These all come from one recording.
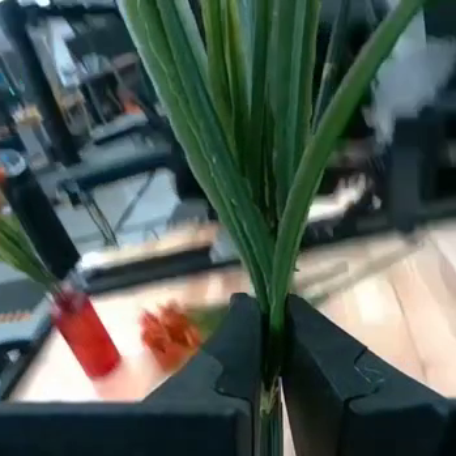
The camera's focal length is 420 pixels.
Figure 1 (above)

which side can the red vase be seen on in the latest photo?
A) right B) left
B
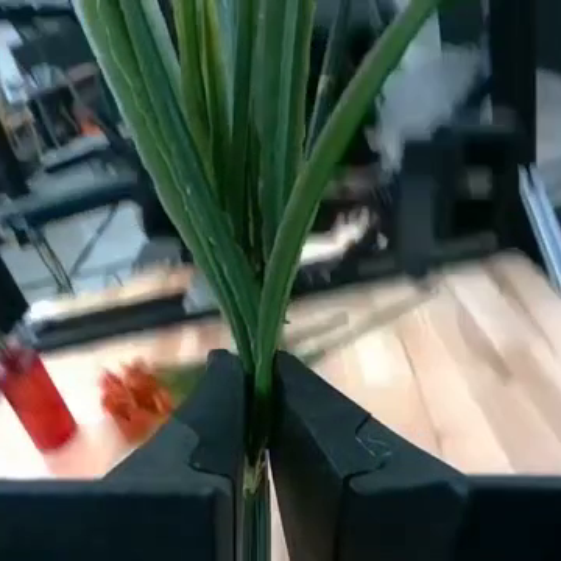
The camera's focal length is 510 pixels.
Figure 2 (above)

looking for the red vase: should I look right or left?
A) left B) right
A
